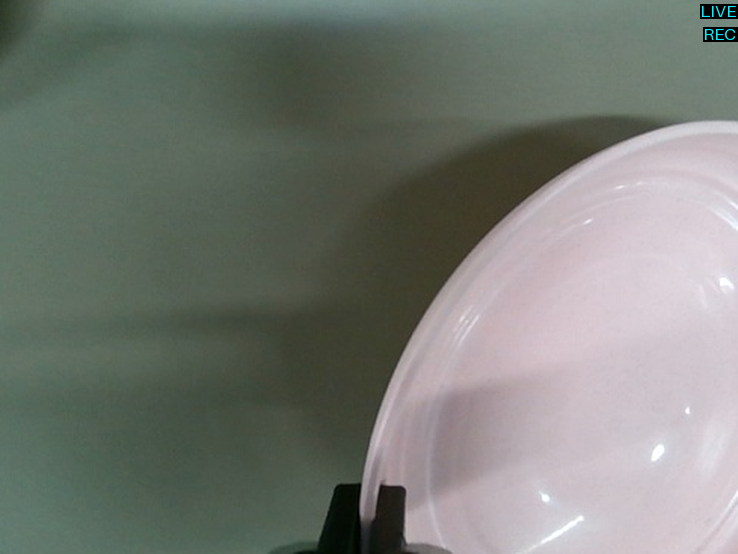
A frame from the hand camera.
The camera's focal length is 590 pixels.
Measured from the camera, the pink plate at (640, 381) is 20.2cm away.
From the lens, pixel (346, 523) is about 13.7cm away.
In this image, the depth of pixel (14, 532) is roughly 27.0cm.
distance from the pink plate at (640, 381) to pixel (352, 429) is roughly 11.7cm
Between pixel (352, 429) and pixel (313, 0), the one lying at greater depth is pixel (352, 429).
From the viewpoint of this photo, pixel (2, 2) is 18.1cm away.
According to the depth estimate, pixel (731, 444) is 21.3cm from the camera.
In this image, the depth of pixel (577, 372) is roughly 19.5cm.
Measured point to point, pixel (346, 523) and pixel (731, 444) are 16.3cm apart.
